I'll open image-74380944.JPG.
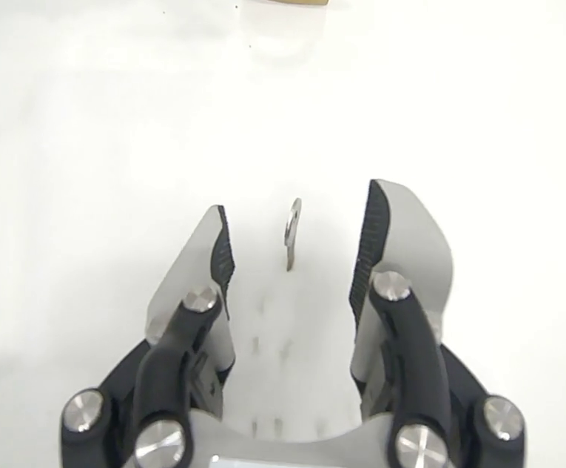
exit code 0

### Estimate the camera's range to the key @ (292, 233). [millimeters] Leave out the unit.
157

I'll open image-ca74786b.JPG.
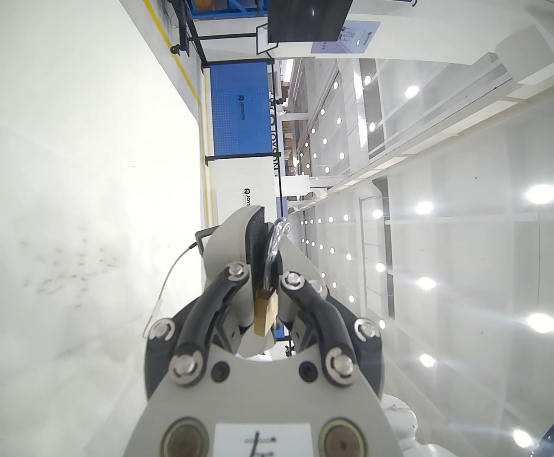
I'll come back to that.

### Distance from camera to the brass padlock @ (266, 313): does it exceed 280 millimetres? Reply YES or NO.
NO.

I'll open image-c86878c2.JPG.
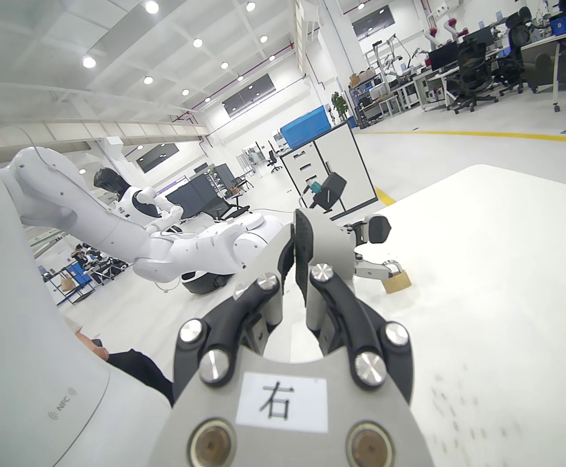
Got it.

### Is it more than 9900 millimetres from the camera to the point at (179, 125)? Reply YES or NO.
NO.

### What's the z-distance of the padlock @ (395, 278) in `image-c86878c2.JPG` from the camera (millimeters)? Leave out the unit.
355

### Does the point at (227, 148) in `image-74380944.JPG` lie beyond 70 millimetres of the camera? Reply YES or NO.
YES.

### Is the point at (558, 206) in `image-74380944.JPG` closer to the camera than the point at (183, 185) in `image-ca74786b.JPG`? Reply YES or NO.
YES.

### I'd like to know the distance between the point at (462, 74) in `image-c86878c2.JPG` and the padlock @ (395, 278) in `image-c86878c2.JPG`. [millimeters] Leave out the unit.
5015

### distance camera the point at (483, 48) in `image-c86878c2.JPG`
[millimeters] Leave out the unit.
3142

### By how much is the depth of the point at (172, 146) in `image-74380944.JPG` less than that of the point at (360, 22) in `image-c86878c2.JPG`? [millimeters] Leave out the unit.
5463

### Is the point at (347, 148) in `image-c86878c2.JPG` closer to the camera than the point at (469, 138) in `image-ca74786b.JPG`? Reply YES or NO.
YES.

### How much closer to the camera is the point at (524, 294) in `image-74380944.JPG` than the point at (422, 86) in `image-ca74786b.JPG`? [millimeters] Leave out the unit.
4018

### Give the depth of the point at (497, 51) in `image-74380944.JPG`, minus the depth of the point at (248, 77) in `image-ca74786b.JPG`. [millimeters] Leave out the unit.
-3233

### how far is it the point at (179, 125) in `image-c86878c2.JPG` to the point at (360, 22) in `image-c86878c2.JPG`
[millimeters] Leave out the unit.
6042

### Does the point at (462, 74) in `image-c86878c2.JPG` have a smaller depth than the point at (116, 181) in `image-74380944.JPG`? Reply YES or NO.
NO.

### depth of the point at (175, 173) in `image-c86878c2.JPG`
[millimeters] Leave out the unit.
6226

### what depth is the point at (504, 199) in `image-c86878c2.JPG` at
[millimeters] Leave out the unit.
401

